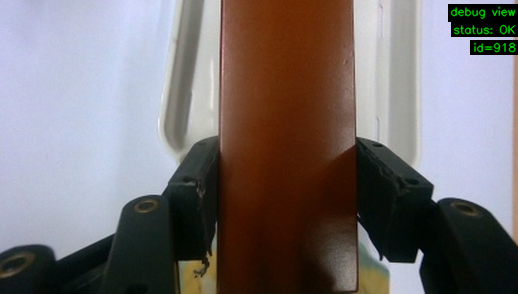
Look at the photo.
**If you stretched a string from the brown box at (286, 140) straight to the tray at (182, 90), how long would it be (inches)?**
6.5

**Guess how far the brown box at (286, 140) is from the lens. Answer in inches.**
3.2

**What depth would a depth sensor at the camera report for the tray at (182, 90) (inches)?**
8.8

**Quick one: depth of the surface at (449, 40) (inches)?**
11.3

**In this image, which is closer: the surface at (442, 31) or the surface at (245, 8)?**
surface at (245, 8)

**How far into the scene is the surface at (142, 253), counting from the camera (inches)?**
1.9

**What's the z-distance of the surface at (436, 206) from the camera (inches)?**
2.5

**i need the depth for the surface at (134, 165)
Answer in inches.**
8.4

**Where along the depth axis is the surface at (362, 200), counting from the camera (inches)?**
3.2

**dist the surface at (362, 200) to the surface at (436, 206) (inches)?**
0.8

